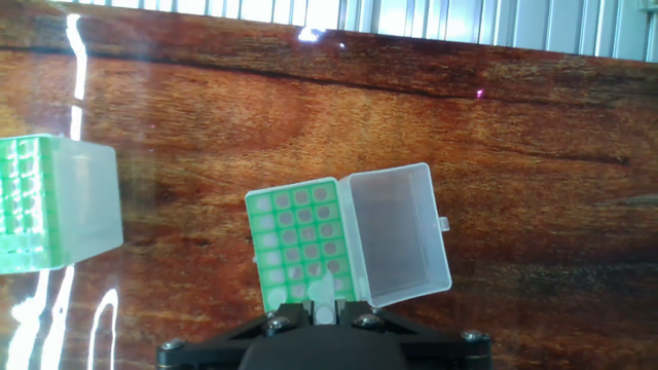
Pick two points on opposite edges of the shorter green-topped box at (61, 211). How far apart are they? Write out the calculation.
Physical span ≈ 12.2 cm
Endpoints: (61, 138), (61, 266)
Span in the image = 266 - 138 = 128 px
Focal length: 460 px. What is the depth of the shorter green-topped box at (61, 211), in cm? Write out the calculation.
Distance from the camera = focal length · physical span / span in the image = 460 · 12.2 / 128 = 43.8 cm
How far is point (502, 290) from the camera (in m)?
0.553
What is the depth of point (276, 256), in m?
0.424
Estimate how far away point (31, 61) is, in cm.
56.0
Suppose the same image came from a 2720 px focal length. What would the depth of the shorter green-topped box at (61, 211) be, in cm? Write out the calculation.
Distance from the camera = focal length · physical span / span in the image = 2720 · 12.2 / 128 = 259.2 cm
